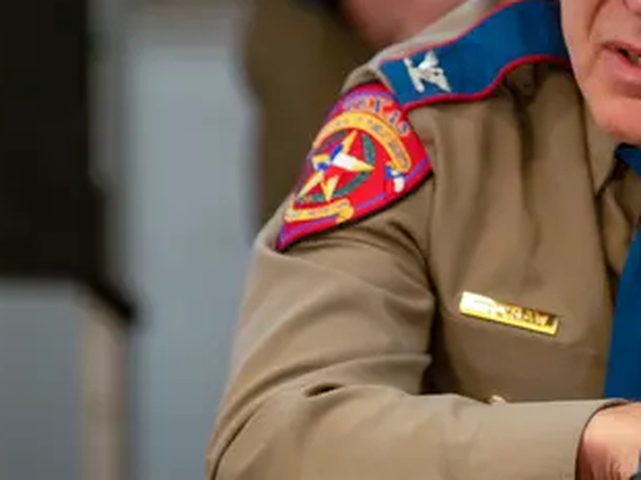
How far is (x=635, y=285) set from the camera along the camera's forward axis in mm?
4883

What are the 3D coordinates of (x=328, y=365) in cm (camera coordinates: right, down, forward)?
(1, 10, 471)

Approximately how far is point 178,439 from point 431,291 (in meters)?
5.86

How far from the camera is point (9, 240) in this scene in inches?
327

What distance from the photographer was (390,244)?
16.1ft

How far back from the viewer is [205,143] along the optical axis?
34.9ft

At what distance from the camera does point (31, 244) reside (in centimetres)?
830

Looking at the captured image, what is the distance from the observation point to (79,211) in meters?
8.29

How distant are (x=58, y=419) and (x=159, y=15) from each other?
76cm

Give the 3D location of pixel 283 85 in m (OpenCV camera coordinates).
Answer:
(-0.05, -0.21, 7.75)

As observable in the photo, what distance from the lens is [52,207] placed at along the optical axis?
8284mm

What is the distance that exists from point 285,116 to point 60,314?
282 centimetres

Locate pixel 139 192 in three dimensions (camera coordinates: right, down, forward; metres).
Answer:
(-0.33, -0.09, 10.65)

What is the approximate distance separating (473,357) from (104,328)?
359 centimetres

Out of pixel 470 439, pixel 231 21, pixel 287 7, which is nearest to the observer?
pixel 470 439

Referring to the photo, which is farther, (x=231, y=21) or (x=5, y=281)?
(x=231, y=21)

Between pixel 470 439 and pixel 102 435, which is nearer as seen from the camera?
pixel 470 439

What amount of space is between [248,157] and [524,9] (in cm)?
546

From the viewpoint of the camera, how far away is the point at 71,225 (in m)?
8.28

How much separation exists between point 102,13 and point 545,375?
3.48 m

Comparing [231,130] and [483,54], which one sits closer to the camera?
[483,54]

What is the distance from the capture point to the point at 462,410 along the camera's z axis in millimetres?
4532

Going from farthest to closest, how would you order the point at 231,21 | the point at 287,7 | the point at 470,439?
the point at 231,21
the point at 287,7
the point at 470,439
